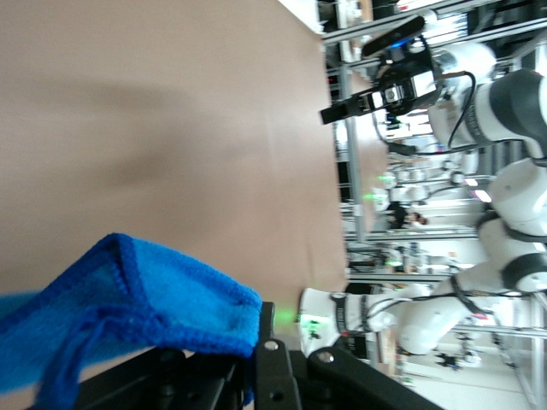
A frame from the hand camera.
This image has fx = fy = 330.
**Check whether the distance from the camera to the towel at pixel [129, 299] is below 200 mm.**
yes

**What distance separates pixel [485, 289] from the camera?**
I'd estimate 776 mm.

**Where along the depth axis is pixel [41, 249], counting from the camera?**
It's roughly 350 mm from the lens.

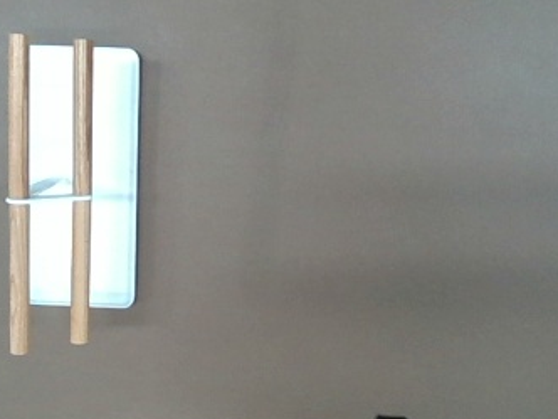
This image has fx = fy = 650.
**Check whether the distance from the camera to the tray at pixel [115, 169] is below 400 mm.**
no

**What distance separates pixel [538, 344] from the camera?**
I'd estimate 662 mm.

**Where along the depth axis is pixel [256, 111], counting from the camera?**
It's roughly 606 mm from the lens.

